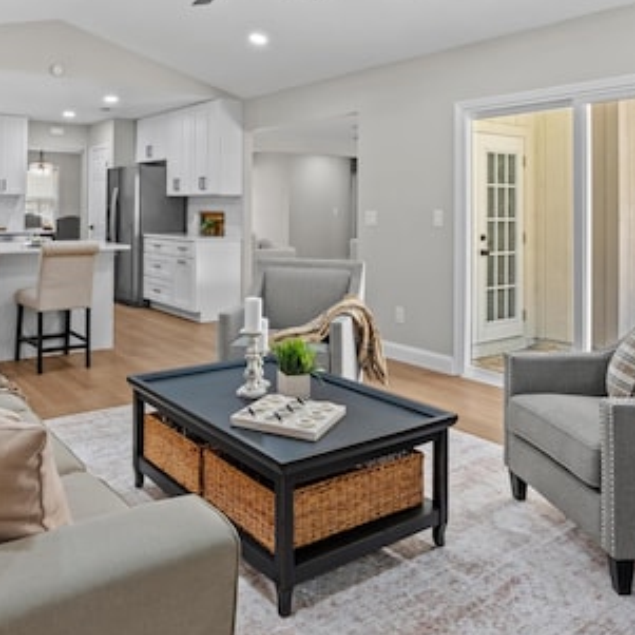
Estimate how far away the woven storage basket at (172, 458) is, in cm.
253.1
